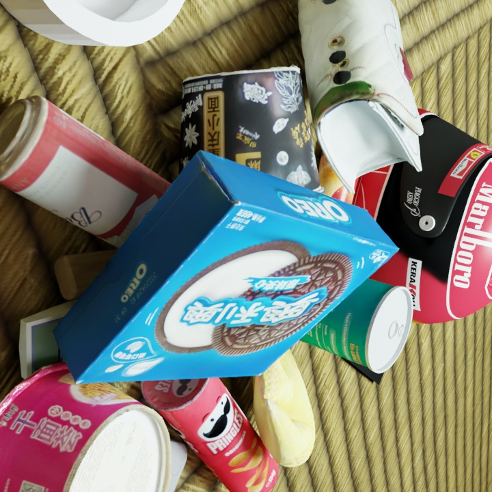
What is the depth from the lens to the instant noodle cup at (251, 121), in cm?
56.2
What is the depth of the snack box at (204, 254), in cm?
51.9
